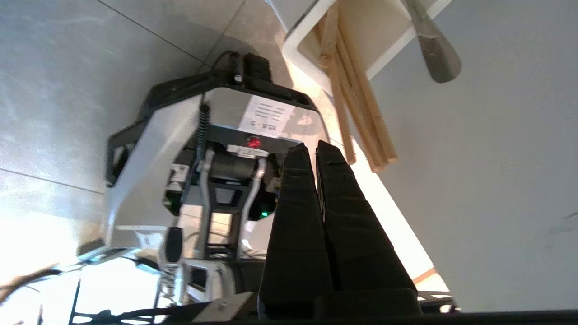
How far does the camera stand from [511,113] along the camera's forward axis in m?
0.172

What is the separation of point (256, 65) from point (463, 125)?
602 mm

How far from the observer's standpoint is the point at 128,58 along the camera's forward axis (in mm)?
733

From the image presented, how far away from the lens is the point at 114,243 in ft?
2.724

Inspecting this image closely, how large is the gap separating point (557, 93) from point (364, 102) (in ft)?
0.356

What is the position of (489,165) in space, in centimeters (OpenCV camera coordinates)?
(12.0, -0.1, 17.4)

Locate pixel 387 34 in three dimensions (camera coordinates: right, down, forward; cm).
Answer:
(7.5, -10.0, 22.2)

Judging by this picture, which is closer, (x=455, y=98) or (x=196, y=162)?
(x=455, y=98)

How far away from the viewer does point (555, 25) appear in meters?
0.168

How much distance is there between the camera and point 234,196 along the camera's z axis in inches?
32.92

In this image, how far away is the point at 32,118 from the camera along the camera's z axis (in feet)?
2.580

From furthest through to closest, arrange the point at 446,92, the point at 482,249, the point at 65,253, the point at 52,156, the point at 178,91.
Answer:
the point at 65,253
the point at 52,156
the point at 178,91
the point at 446,92
the point at 482,249

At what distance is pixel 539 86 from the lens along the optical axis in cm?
16.6

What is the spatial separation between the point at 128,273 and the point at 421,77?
1.527m

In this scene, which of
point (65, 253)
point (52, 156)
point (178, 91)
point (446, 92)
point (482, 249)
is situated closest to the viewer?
point (482, 249)

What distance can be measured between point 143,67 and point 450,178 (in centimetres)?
78.8

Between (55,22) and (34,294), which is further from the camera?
(34,294)

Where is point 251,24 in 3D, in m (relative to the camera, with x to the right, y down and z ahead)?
(-0.096, -0.366, 0.752)

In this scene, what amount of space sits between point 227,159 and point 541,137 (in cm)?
67.3

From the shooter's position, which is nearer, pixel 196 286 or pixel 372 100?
pixel 372 100

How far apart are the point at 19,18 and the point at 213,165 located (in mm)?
516

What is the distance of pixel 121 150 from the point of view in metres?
0.675

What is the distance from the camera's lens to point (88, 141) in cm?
86.9
